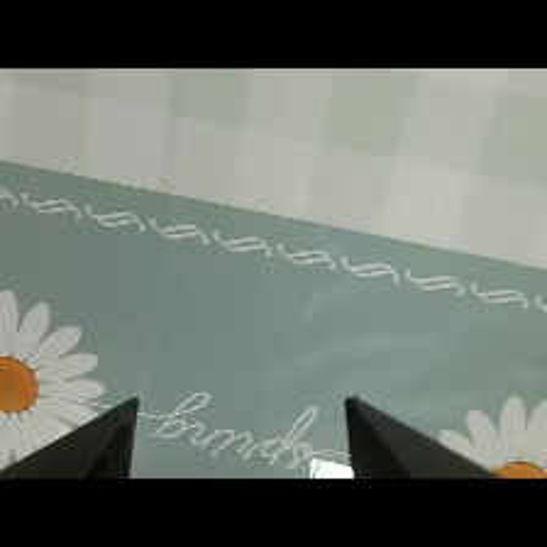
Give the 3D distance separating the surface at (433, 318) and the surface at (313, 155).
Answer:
11.4 centimetres.
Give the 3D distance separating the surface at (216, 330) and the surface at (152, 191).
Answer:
8.7 centimetres.
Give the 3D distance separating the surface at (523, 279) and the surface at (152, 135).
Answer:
21.5 centimetres.
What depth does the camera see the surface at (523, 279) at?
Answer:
30.6 centimetres.
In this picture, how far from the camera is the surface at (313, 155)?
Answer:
29.3 centimetres.
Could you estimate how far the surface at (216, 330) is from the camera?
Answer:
32.8 centimetres.
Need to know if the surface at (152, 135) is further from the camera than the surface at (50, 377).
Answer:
No.
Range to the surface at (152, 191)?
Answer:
30.5 centimetres.
